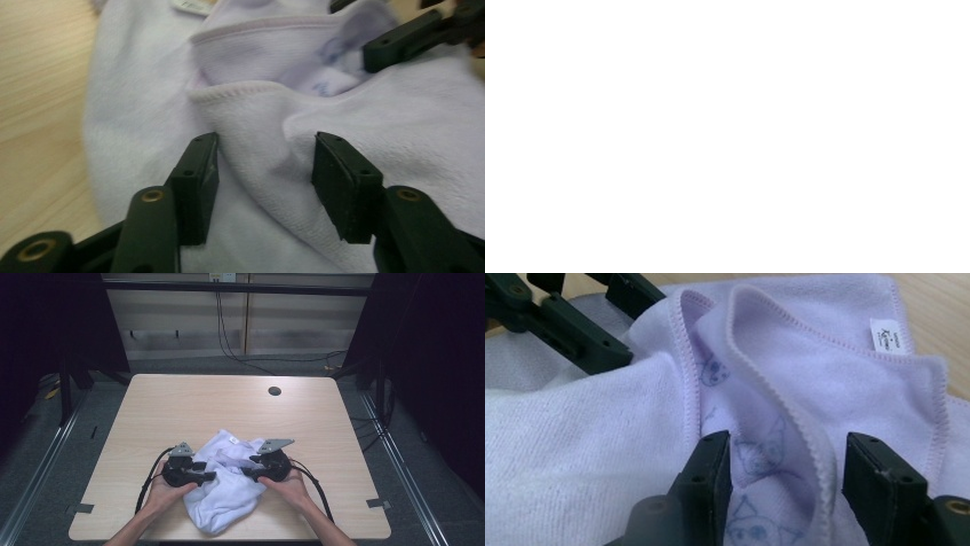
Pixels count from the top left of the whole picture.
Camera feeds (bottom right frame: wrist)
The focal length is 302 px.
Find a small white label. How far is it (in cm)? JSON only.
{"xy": [887, 337], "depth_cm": 17.3}
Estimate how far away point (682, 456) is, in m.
0.118
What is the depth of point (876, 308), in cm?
18.3
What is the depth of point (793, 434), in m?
0.103
